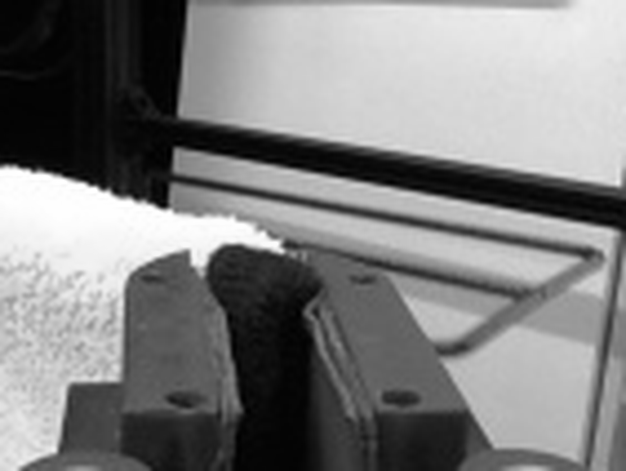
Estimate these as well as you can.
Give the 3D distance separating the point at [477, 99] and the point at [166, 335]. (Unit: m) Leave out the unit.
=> 1.41
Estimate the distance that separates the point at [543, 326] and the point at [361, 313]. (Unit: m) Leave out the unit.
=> 1.44
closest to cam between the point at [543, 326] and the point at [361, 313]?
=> point at [361, 313]
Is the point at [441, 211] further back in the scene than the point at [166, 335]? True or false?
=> True.
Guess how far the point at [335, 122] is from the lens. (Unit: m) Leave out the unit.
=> 1.60
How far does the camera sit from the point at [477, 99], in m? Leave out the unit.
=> 1.47
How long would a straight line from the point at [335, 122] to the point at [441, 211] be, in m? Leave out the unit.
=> 0.22
